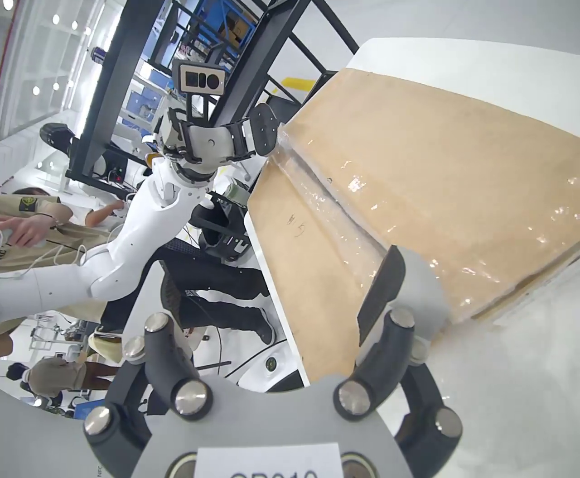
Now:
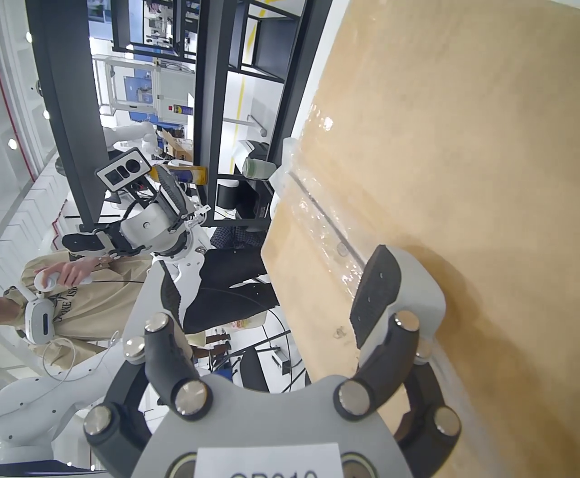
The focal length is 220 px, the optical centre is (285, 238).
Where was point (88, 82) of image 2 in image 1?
[132, 73]
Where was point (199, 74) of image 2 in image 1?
[218, 106]
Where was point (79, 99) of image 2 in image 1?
[123, 80]
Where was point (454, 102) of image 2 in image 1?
[359, 111]
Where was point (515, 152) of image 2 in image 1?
[372, 121]
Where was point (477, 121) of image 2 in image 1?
[364, 115]
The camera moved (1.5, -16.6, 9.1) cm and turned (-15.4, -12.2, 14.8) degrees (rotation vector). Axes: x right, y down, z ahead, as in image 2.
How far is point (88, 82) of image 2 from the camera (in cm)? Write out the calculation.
Same point in image 1: (132, 73)
Lens distortion: too large to triangulate
Estimated depth: about 52.7 cm
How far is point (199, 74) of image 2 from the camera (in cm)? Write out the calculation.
Same point in image 1: (218, 106)
Lens distortion: too large to triangulate
Estimated depth: about 64.6 cm
